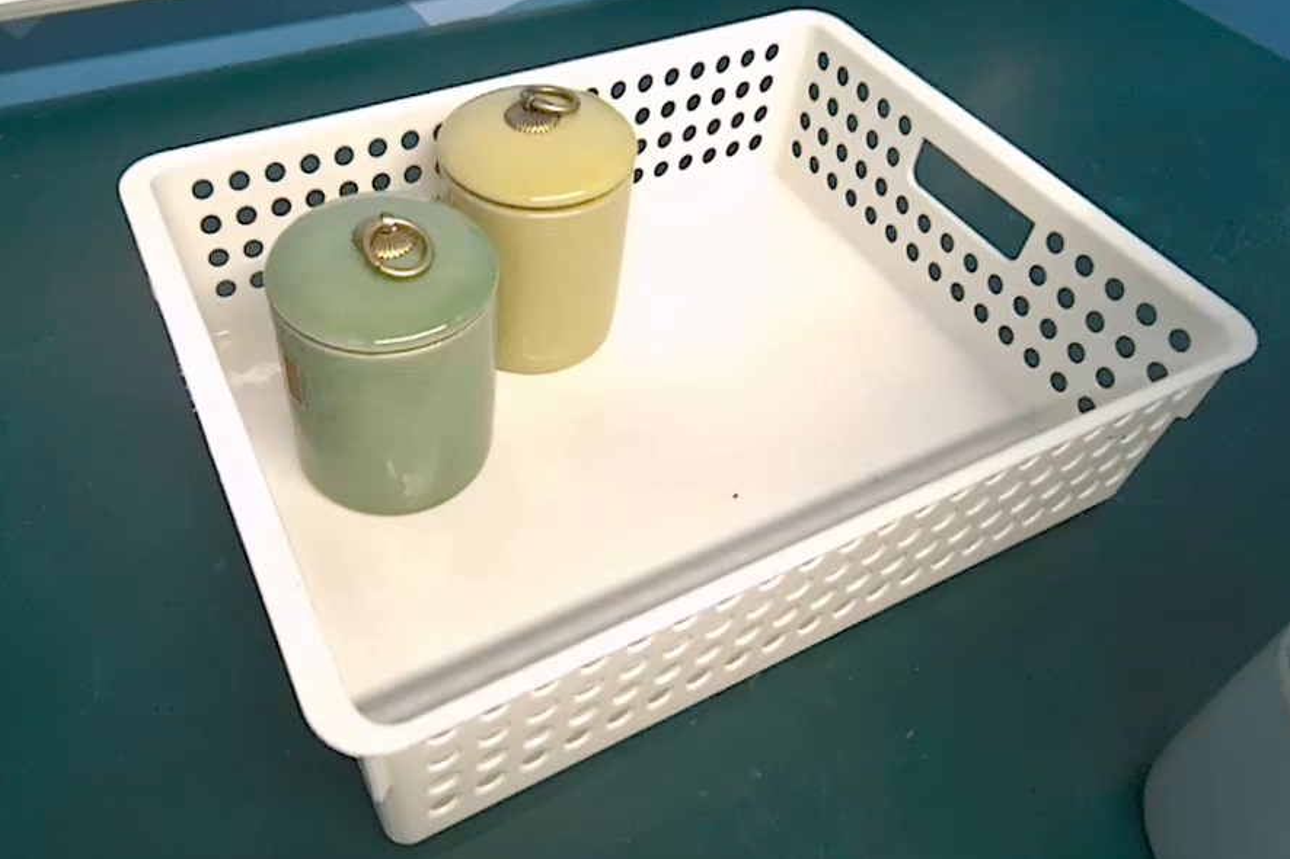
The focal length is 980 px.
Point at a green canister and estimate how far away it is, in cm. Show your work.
Pixel: (388, 267)
Edge pixels: (382, 195), (382, 513)
Span in the image = 513 - 195 = 318 px
Real span ~ 10.5 cm
Depth = focal length * real span / span in the image = 980 * 10.5 / 318 = 32.4 cm
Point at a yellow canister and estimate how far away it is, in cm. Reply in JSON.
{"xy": [533, 144], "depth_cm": 35.9}
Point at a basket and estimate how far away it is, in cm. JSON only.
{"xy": [901, 357], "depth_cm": 41.9}
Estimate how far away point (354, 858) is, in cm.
28.2
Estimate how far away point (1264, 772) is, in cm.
25.4
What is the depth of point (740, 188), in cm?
48.8
